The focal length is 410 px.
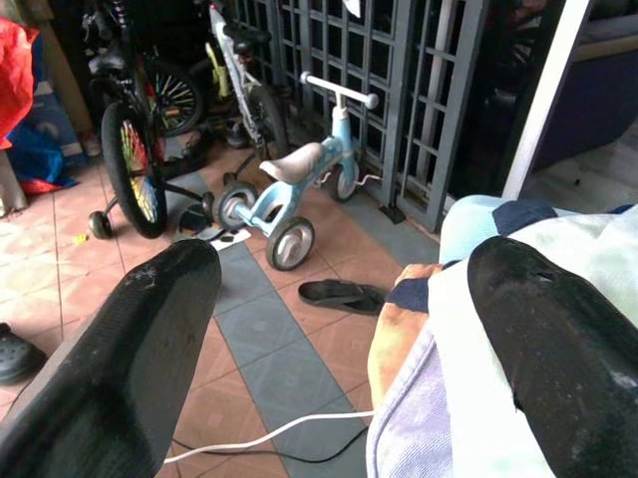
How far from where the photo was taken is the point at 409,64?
3.500 feet

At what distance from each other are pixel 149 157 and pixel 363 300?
77.3cm

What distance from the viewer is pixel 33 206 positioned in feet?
4.640

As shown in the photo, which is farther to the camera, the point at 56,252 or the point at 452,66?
the point at 56,252

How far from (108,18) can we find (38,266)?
0.796 m

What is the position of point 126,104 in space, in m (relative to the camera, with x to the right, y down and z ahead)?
(-0.576, -0.395, 1.175)

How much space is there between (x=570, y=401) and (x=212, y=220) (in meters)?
1.281

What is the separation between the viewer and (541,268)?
78mm

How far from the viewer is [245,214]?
4.001ft

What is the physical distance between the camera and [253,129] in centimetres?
136.5

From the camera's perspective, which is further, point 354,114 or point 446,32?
point 354,114

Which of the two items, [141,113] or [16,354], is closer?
[16,354]

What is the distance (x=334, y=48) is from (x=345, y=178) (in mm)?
443

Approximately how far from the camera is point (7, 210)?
137.9 centimetres

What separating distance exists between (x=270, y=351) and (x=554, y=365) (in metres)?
0.945

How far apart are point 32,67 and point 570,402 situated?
5.716 ft

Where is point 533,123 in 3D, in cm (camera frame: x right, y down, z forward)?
(52.1, -28.4, 99.2)

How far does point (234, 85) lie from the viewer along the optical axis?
1.518 metres

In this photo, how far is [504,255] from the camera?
3.51 inches

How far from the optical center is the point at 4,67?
51.07 inches

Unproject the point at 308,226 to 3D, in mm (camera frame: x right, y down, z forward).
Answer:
(-39, -33, 1120)
